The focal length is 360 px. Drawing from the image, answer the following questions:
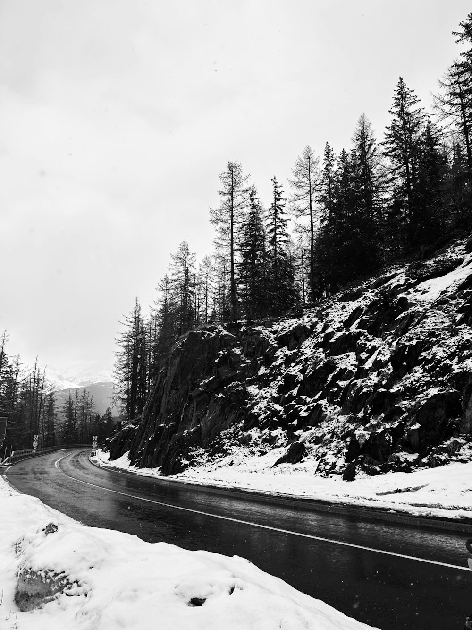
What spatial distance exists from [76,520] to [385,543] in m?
8.00

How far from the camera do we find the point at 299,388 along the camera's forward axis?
19.0 meters

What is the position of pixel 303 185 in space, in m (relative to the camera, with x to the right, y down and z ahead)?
(5.78, -10.99, 30.70)

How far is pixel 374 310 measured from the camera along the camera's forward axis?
18.5m

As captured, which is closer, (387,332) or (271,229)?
(387,332)

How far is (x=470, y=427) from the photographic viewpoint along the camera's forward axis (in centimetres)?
1137

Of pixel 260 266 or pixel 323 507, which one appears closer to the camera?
pixel 323 507

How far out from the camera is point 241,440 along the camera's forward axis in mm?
19531

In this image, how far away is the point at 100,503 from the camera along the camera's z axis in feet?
41.9

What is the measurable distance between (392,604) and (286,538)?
345 centimetres

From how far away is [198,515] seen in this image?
10.2 metres

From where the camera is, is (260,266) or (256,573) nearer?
(256,573)

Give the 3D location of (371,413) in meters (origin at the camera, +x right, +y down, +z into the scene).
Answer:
(5.34, 3.86, 14.16)

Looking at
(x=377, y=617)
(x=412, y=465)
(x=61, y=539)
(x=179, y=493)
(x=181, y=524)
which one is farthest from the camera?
(x=179, y=493)

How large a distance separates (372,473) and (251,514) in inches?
191

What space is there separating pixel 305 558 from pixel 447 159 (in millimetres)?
34028

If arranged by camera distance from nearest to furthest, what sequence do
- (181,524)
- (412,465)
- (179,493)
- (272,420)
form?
(181,524)
(412,465)
(179,493)
(272,420)

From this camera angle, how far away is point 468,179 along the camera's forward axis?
19938 millimetres

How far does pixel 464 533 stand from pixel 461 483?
9.24ft

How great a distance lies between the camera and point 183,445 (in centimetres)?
2216

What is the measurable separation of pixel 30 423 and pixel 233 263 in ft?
201

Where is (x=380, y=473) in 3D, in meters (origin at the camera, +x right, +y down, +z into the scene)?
(4.89, 5.36, 12.20)

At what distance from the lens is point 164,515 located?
33.9 ft
